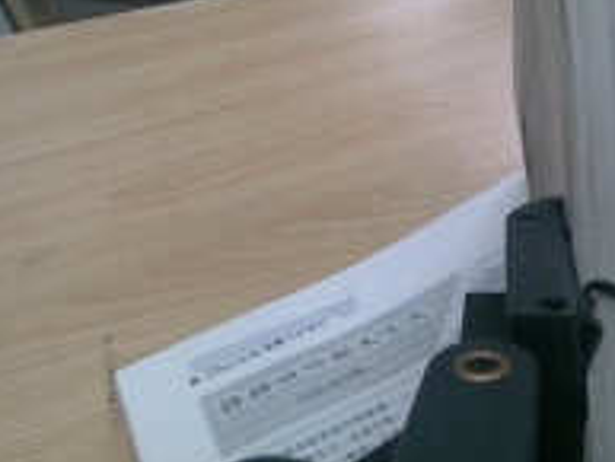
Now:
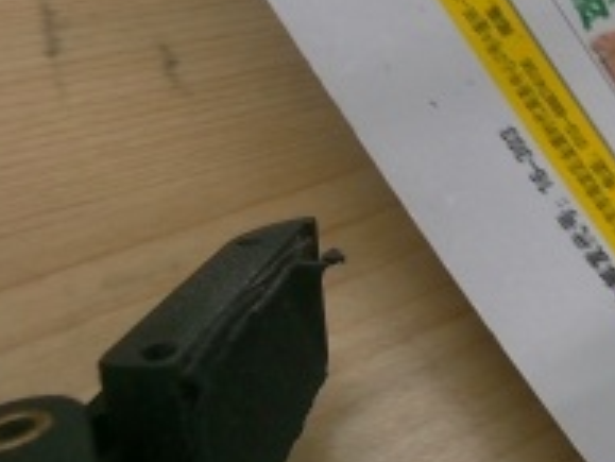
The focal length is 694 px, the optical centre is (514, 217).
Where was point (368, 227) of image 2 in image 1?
out of view
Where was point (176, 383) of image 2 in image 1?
on the gripper
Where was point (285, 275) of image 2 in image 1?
on the gripper
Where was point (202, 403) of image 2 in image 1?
on the gripper
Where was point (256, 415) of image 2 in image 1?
on the gripper
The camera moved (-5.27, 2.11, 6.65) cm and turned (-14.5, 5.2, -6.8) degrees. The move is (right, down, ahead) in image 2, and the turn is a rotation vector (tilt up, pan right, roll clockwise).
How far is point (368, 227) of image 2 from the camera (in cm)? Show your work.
Match in image 1: out of view, so can't triangulate
Depth ≈ 13.3 cm
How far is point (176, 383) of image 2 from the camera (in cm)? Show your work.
Match in image 1: it moves with the camera, so can't triangulate
Depth ≈ 6.0 cm
